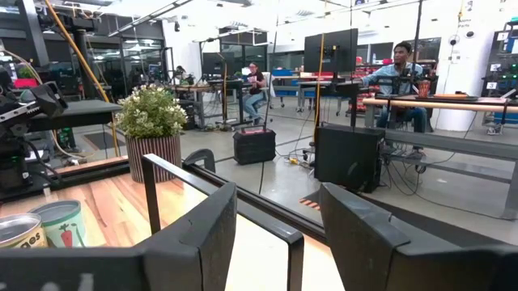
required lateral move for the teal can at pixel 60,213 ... left
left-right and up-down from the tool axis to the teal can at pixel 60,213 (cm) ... 28 to the left, 16 down
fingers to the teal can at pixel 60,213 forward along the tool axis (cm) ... 21
